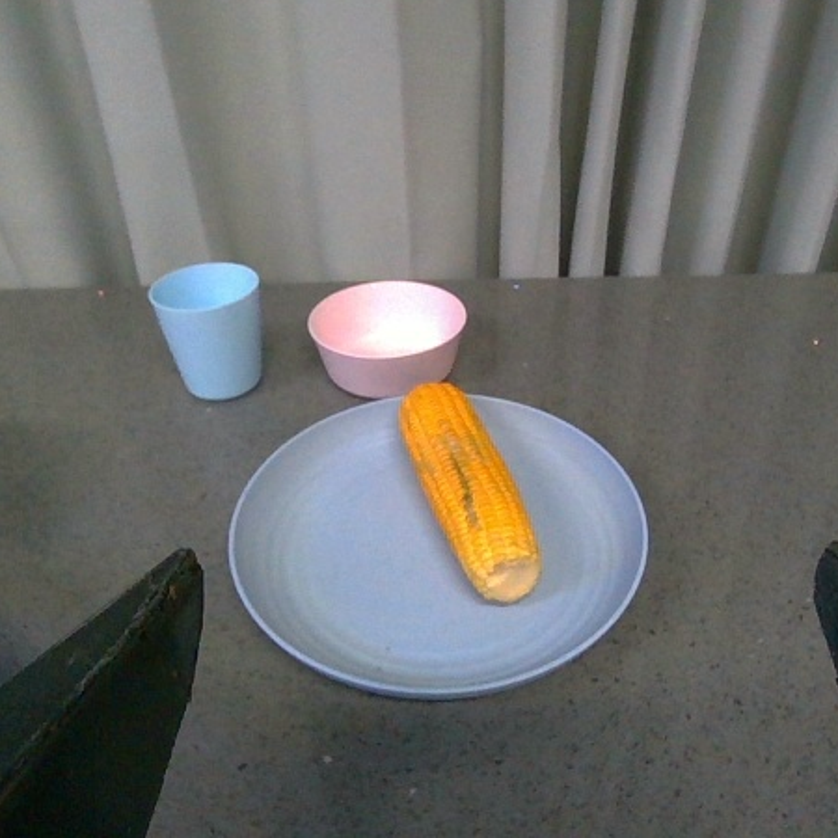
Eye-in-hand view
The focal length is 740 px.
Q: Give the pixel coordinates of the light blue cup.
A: (211, 324)
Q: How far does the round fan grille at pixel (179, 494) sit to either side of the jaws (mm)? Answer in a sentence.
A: I can't see the round fan grille here.
